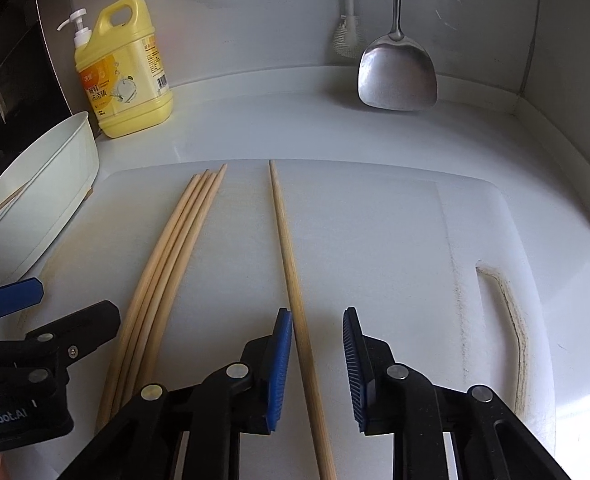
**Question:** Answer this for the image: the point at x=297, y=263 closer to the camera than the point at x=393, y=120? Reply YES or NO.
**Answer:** YES

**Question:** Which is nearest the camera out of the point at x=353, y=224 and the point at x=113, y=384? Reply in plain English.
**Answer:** Pretty sure it's the point at x=113, y=384.

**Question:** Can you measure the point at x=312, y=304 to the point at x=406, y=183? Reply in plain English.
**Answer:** 0.12 m or so.

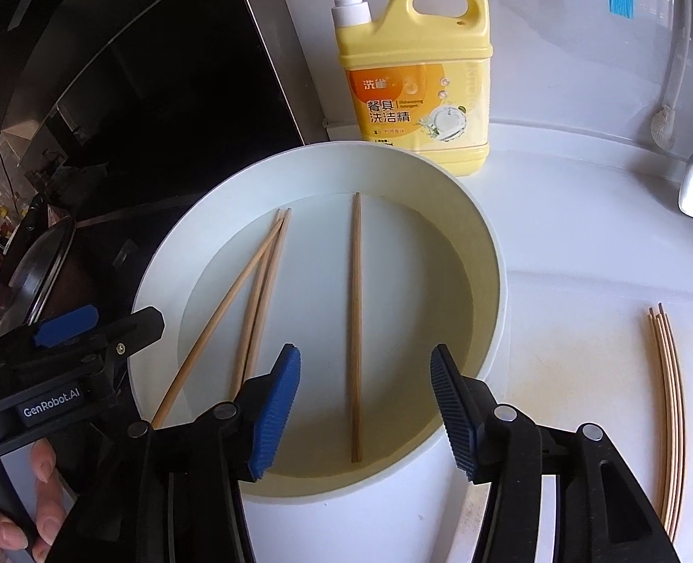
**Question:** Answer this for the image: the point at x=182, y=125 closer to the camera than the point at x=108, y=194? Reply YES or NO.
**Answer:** YES

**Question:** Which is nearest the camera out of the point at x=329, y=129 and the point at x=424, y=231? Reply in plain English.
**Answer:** Pretty sure it's the point at x=424, y=231.

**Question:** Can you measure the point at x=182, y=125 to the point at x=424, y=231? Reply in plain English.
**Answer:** 0.32 m or so.

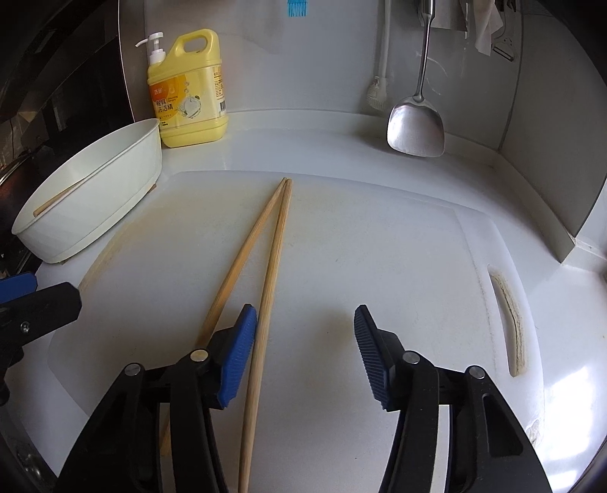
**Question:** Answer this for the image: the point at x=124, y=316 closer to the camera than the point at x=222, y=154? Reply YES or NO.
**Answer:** YES

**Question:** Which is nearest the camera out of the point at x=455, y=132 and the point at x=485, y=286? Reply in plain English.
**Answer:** Pretty sure it's the point at x=485, y=286.

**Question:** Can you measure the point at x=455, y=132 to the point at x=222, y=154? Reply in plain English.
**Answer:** 0.42 m or so.

